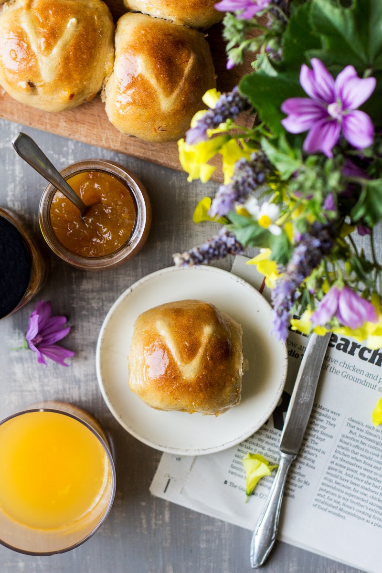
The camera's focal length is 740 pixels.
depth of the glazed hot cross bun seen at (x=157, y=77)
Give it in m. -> Approximately 0.531 meters.
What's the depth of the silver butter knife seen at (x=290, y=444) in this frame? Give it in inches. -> Its depth is about 23.5 inches.
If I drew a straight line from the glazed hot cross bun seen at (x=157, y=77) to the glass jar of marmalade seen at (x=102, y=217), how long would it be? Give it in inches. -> About 4.5 inches apart.
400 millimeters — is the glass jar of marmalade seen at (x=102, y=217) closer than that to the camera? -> No.
